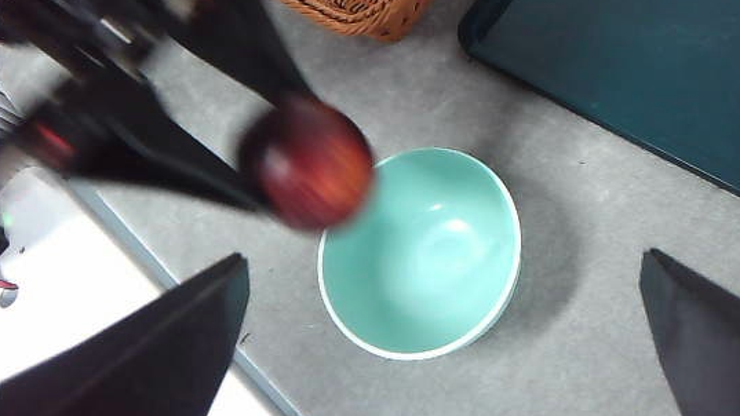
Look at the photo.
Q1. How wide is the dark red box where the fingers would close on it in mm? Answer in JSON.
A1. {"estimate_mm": null}

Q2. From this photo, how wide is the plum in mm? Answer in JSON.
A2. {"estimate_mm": 53}

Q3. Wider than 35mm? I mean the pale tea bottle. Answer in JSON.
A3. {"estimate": null}

